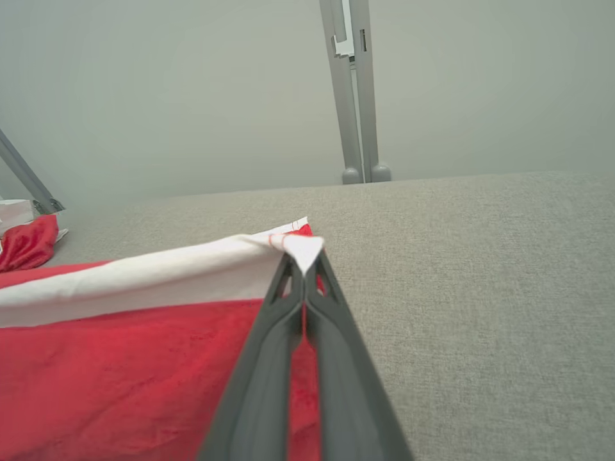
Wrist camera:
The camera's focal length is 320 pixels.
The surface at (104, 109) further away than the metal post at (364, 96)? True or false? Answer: true
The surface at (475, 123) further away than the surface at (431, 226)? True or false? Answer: true
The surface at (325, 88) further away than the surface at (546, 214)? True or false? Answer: true
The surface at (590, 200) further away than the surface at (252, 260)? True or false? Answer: true
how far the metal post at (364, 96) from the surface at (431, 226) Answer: 15.5 in
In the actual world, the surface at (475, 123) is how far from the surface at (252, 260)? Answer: 24.3 in
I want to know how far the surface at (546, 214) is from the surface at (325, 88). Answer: 17.6 in
